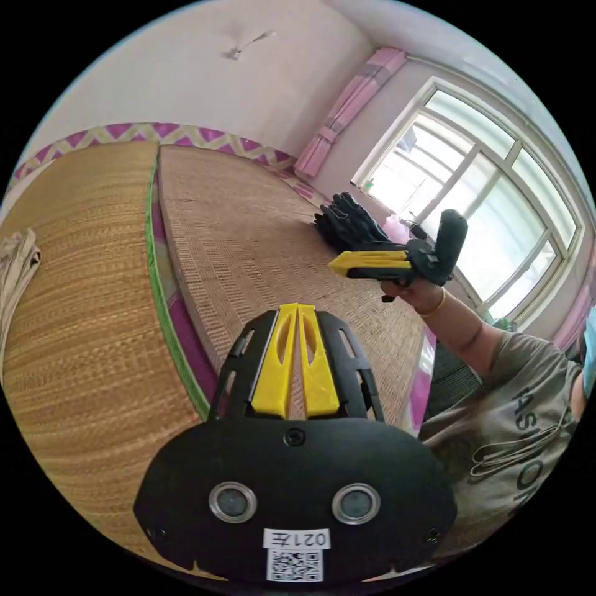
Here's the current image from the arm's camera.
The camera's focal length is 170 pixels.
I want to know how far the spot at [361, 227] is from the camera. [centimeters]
79.7 centimeters
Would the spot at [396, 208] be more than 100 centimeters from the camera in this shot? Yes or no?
yes
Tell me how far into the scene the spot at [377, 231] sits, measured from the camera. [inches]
31.8 inches
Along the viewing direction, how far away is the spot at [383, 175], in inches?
69.4 inches
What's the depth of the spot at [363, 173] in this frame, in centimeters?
181.8 centimeters
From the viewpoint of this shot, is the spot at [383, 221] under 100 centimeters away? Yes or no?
no
